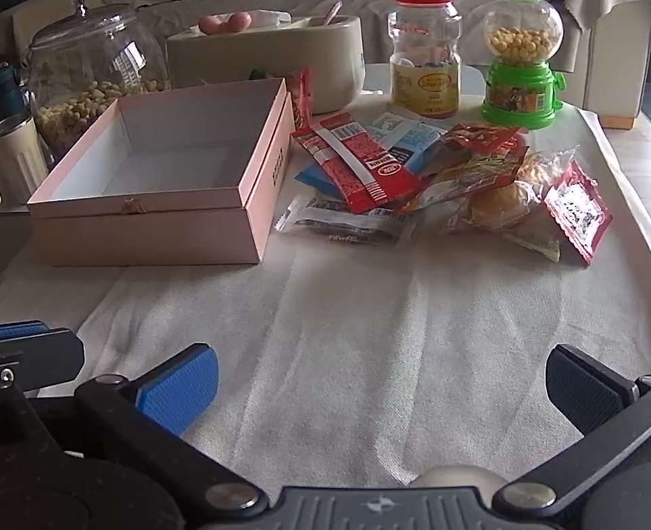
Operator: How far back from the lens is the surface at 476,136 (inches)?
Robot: The depth is 16.9 inches.
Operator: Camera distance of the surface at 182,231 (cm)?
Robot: 36.1 centimetres or so.
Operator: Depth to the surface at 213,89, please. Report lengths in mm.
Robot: Maybe 480 millimetres.
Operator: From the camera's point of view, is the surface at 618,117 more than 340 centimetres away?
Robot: no
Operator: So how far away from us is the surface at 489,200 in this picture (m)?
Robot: 0.337 metres or so.
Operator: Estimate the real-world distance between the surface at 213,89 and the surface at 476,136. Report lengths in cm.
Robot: I'd say 26.2 centimetres.
